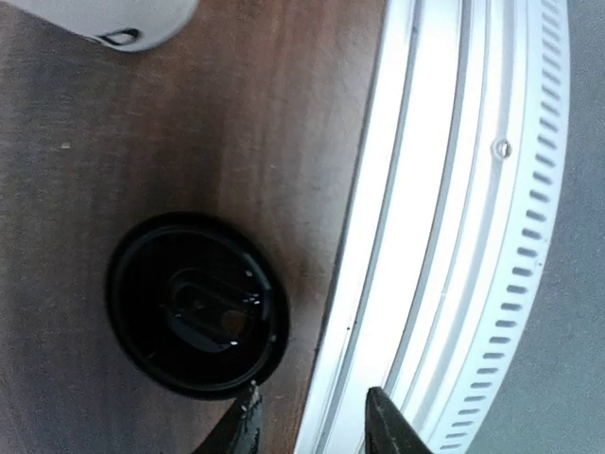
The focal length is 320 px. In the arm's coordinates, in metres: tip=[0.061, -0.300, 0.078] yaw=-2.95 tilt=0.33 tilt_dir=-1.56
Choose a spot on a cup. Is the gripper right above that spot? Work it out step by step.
Cup: pixel (127, 26)
Going straight down, the gripper lands at: (306, 328)
Offset right in the image ≈ -0.076 m
Offset up in the image ≈ 0.139 m
Image right, in the arm's axes = (cos(yaw), sin(yaw)) = (cos(-2.95), sin(-2.95)) = (-0.982, -0.190)
Image up, in the arm's axes = (-sin(yaw), cos(yaw)) = (0.190, -0.982)
Move = offset right * image right + offset up * image up = -0.076 * (-0.982, -0.190) + 0.139 * (0.190, -0.982) = (0.101, -0.122) m
Goal = tip + move = (0.061, -0.300) + (0.101, -0.122) = (0.162, -0.422) m
Distance to move = sqrt(0.101^2 + (-0.122)^2) = 0.158 m
Lined up (within 0.02 m)? 0.158 >= 0.02, so no
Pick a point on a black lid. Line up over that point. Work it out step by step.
Black lid: pixel (198, 307)
Going straight down, the gripper lands at: (306, 328)
Offset right in the image ≈ -0.052 m
Offset up in the image ≈ 0.013 m
Image right, in the arm's axes = (cos(yaw), sin(yaw)) = (cos(-2.95), sin(-2.95)) = (-0.982, -0.190)
Image up, in the arm's axes = (-sin(yaw), cos(yaw)) = (0.190, -0.982)
Move = offset right * image right + offset up * image up = -0.052 * (-0.982, -0.190) + 0.013 * (0.190, -0.982) = (0.054, -0.003) m
Goal = tip + move = (0.061, -0.300) + (0.054, -0.003) = (0.115, -0.303) m
Distance to move = sqrt(0.054^2 + (-0.003)^2) = 0.054 m
Lined up to begin with (within 0.02 m)? 0.054 >= 0.02, so no
